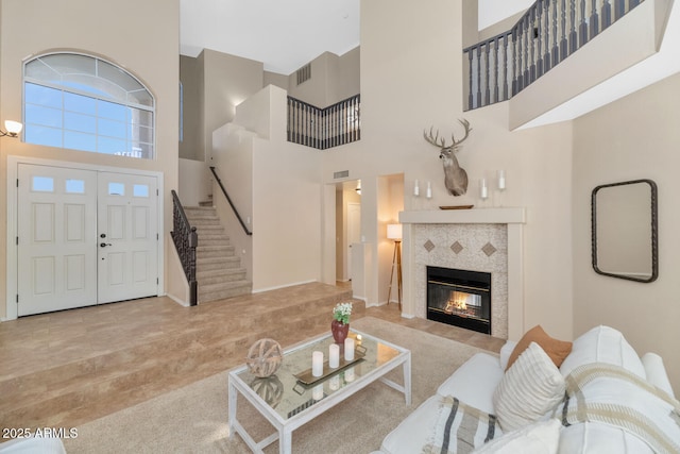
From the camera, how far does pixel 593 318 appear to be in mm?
3254

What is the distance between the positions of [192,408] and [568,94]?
4.82m

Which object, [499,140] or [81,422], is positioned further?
[499,140]

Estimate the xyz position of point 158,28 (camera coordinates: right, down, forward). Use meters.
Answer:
(-3.30, -3.62, 5.16)

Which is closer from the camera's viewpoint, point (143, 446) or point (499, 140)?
point (143, 446)

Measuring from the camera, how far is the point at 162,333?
3.48m

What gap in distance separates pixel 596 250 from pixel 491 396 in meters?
2.44

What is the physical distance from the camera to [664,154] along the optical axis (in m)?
2.50

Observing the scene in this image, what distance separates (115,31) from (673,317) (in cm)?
808

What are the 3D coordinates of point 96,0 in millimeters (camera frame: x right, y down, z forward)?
(-3930, -3648, 4562)

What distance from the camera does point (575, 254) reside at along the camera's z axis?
11.6 feet

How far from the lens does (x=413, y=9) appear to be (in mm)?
5016

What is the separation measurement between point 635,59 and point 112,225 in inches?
267

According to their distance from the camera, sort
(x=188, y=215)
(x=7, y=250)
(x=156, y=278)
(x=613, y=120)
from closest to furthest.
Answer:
1. (x=613, y=120)
2. (x=7, y=250)
3. (x=156, y=278)
4. (x=188, y=215)

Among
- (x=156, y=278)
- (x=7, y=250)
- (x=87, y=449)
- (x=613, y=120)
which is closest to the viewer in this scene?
(x=87, y=449)

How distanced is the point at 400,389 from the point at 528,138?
3586 mm

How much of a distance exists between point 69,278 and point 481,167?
6.49 metres

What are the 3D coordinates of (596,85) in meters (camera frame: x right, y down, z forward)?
(2.40, -1.32, 2.65)

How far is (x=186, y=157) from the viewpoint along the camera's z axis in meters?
8.18

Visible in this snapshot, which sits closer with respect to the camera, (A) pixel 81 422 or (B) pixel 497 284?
(A) pixel 81 422

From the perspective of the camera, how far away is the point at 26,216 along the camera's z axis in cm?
400

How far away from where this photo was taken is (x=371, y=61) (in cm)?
567

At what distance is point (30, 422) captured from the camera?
7.85ft
